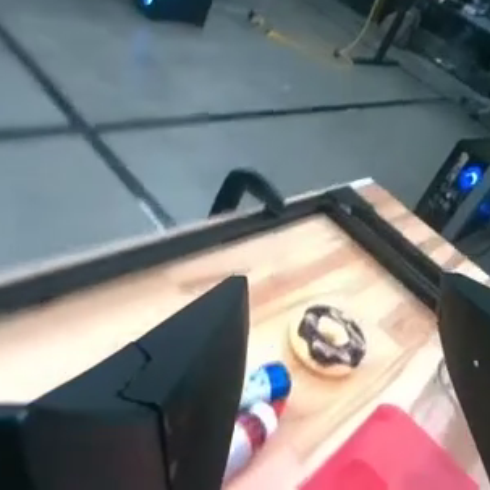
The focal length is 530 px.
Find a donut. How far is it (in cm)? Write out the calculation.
Pixel: (325, 335)
Endpoints: (302, 316), (354, 368)
Apparent size = √((354 - 302)² + (368 - 316)²) = 74 px
Physical size ≈ 7.6 cm
Depth = focal length · physical size / apparent size = 530 · 7.6 / 74 = 54.4 cm
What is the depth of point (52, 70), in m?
2.634
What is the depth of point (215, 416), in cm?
7.8
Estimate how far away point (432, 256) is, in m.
0.832
